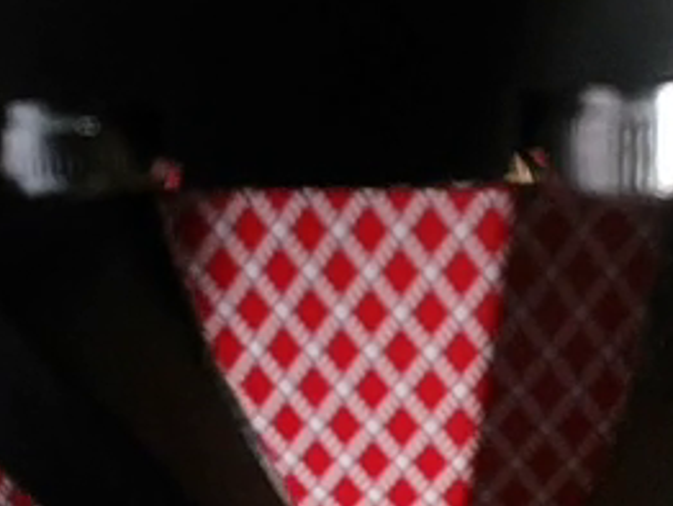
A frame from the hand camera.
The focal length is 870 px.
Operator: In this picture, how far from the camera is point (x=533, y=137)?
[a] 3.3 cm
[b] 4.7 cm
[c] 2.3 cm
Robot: a
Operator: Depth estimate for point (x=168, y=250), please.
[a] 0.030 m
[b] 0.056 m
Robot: b
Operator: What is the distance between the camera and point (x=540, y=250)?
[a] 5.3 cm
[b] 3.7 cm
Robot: a
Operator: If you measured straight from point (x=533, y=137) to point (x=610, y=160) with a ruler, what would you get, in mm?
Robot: 3 mm
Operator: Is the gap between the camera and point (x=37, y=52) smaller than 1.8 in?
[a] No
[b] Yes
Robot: b
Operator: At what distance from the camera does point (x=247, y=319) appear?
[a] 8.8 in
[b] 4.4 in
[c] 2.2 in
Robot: c
